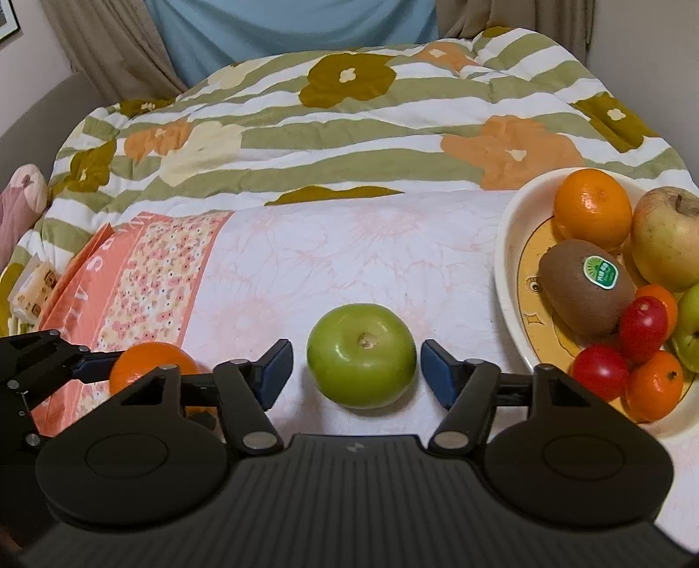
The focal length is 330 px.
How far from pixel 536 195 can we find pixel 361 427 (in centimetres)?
18.2

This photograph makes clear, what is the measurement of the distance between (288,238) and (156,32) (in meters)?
1.401

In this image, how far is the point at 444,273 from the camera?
0.203 metres

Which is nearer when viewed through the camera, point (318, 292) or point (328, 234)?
point (318, 292)

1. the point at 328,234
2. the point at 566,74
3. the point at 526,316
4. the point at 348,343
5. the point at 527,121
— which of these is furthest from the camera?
the point at 566,74

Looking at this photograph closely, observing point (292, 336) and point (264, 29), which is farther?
point (264, 29)

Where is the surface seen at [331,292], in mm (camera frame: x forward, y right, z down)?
(210, -14, 15)

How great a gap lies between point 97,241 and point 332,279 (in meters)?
0.291

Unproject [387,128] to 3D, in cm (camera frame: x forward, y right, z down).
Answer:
(60.9, 6.9, -28.4)

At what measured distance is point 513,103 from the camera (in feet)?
1.906

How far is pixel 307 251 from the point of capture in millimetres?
234

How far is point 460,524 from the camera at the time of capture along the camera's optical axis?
3.6cm

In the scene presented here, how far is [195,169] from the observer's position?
0.676 meters

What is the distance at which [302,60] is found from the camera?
817 millimetres

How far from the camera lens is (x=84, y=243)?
2.058ft

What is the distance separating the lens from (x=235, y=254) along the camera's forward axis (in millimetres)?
246

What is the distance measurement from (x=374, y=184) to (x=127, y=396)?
1.668ft

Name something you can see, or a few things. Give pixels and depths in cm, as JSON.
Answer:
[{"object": "flowered quilt", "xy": [350, 131], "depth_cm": 62.4}, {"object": "green apple", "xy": [361, 367], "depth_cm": 13.6}, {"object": "white oval bowl", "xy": [507, 262], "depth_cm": 17.0}, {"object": "pink-orange patterned pillow", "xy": [144, 271], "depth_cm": 25.6}]
